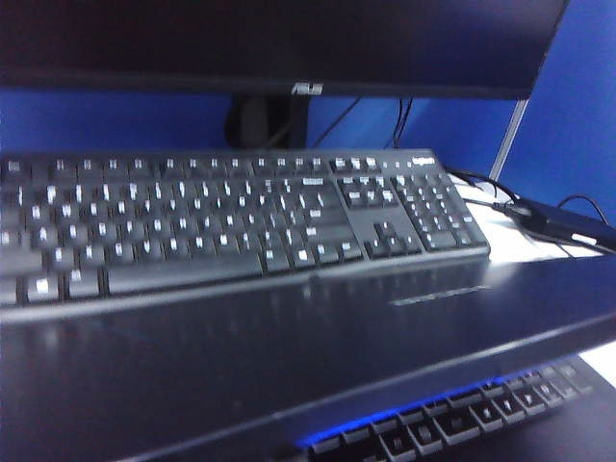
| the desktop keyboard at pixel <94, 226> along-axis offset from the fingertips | 22 centimetres. |
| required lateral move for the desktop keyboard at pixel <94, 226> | Left. |
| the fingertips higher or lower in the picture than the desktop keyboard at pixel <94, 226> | Lower. |
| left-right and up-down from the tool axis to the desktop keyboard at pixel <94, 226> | Left 16 centimetres, down 7 centimetres. |
